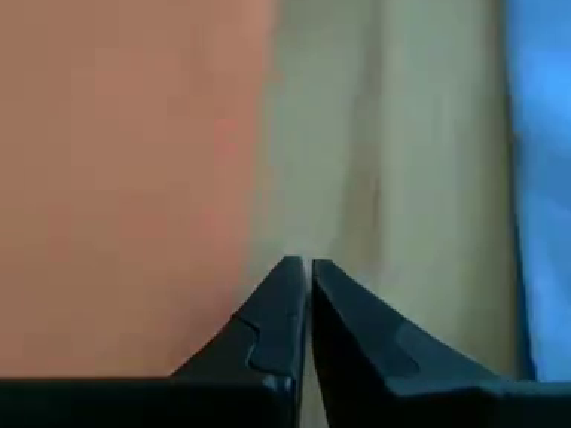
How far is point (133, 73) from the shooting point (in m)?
0.13

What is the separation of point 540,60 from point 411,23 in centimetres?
3.7

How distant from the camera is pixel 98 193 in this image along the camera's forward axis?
116 mm

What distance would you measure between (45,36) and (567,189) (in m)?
0.14

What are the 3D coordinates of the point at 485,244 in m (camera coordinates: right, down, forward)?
(0.047, 0.007, 0.116)

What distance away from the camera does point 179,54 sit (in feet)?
0.43

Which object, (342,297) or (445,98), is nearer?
(342,297)

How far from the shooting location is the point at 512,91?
0.13 meters

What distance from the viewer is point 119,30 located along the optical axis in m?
0.13

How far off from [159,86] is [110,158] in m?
0.02

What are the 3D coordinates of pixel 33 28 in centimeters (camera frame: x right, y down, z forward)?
(-7.2, -5.3, 13.2)

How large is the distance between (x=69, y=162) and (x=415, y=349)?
9.4cm

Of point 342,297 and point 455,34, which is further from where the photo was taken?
point 455,34

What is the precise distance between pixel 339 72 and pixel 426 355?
8.8 centimetres

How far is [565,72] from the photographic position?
0.437 ft

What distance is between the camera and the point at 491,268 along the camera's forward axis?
0.11m

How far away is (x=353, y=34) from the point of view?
5.35 inches

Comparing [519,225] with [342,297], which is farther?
[519,225]

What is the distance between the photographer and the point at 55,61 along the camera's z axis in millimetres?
129

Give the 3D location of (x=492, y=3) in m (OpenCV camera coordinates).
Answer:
(0.061, -0.062, 0.143)

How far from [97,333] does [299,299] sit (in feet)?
0.17
